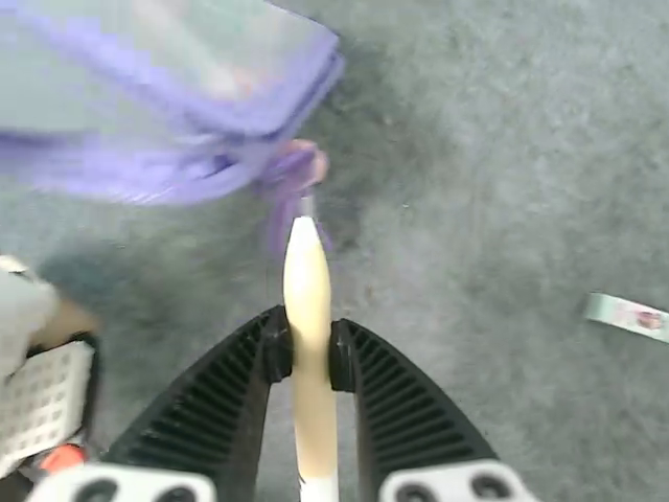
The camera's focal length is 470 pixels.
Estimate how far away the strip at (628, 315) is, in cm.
29.2
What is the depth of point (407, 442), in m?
0.087
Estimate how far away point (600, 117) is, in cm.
29.2
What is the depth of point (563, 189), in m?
0.291
